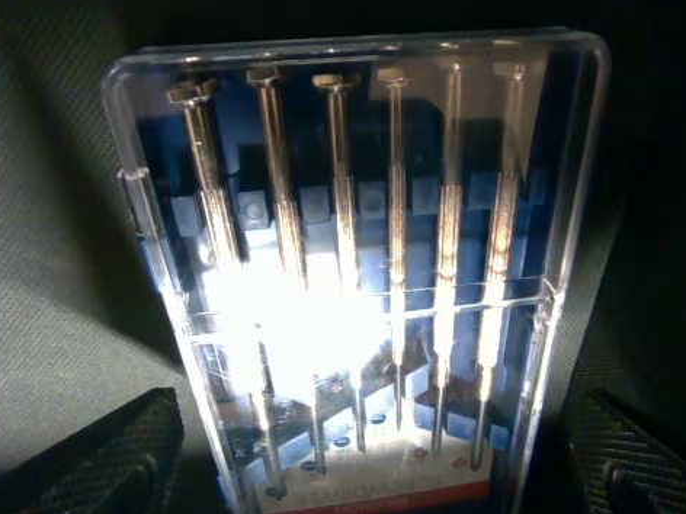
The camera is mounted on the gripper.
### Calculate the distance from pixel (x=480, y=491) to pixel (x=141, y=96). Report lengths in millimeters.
129 mm or so.

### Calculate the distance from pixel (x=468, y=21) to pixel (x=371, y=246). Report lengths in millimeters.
42 mm or so.

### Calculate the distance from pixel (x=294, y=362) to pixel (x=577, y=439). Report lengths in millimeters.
59 mm or so.

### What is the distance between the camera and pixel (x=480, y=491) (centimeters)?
It's about 13.2 cm away.

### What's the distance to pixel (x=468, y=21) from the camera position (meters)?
It's about 0.078 m away.

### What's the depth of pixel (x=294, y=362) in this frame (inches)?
About 3.7 in from the camera.

